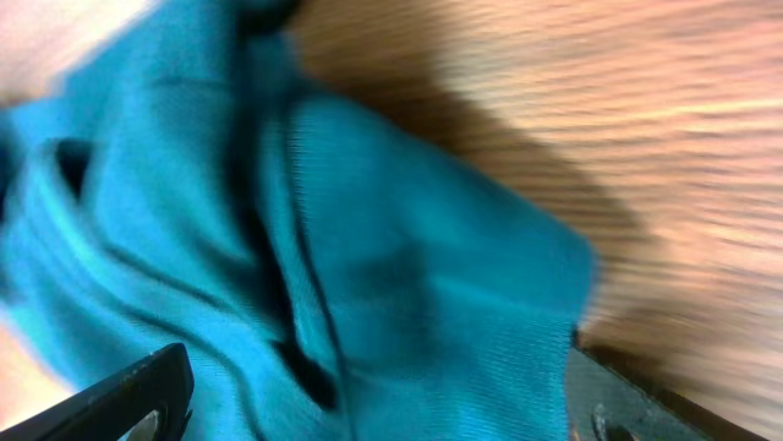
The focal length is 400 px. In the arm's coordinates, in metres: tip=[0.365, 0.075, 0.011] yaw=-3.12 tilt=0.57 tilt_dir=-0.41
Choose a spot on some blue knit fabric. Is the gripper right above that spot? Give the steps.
Blue knit fabric: at (237, 224)
Where the gripper would land: (403, 349)
Error right in the image ~ -0.036 m
Error up in the image ~ 0.033 m
Image right, in the arm's axes = (cos(yaw), sin(yaw)) = (cos(-3.12), sin(-3.12)) = (-1.000, -0.022)
Image up, in the arm's axes = (-sin(yaw), cos(yaw)) = (0.022, -1.000)
Move = error right * image right + error up * image up = -0.036 * (-1.000, -0.022) + 0.033 * (0.022, -1.000) = (0.037, -0.032) m
Target = tip + move = (0.365, 0.075) + (0.037, -0.032) = (0.402, 0.043) m
Length of the move = sqrt(0.037**2 + (-0.032)**2) = 0.049 m
Lined up (within 0.02 m)? 0.049 >= 0.02, so no
